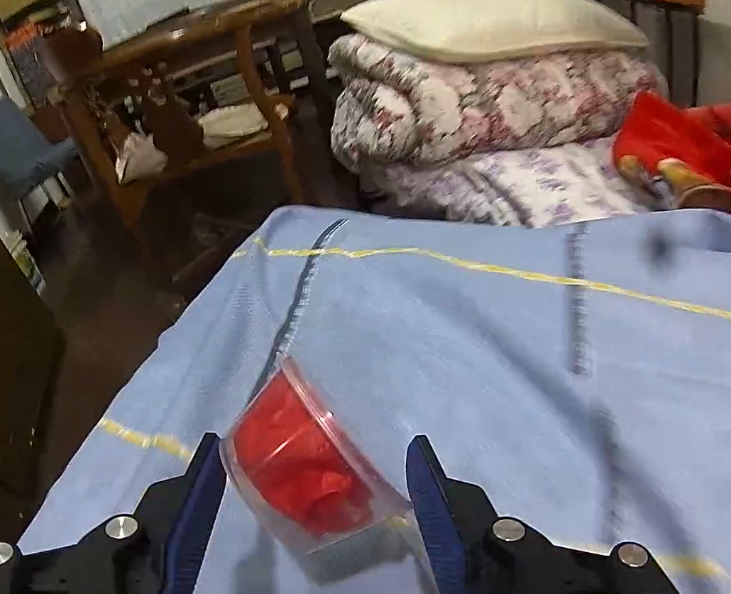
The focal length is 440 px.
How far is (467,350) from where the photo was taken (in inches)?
7.89

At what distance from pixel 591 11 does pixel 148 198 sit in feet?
3.708

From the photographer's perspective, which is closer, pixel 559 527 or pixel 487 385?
pixel 559 527

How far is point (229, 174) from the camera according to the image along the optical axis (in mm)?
1766

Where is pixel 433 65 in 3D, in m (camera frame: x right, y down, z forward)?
(0.134, -0.426, 0.719)

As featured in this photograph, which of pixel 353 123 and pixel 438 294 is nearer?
pixel 438 294

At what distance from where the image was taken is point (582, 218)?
0.551 meters

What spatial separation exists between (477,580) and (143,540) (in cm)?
6.4

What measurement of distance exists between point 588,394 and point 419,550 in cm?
9.5

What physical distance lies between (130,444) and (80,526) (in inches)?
2.07

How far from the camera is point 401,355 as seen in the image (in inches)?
8.16

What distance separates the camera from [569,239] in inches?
9.95

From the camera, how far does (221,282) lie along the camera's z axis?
290 mm

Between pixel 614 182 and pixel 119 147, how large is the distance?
1.085 metres

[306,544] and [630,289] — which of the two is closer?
[306,544]

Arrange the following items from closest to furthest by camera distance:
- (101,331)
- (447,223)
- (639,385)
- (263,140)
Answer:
1. (639,385)
2. (447,223)
3. (263,140)
4. (101,331)

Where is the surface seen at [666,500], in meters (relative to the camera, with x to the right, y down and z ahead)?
(0.116, 0.071, 0.121)

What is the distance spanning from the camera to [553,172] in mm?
647

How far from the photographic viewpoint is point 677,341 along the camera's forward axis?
0.179m

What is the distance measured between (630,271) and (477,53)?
65.7 centimetres

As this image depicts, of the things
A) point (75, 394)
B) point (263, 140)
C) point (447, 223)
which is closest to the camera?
point (447, 223)

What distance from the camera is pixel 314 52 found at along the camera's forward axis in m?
1.318

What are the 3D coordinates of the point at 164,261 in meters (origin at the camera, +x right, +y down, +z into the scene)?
(-0.503, -0.097, 1.019)
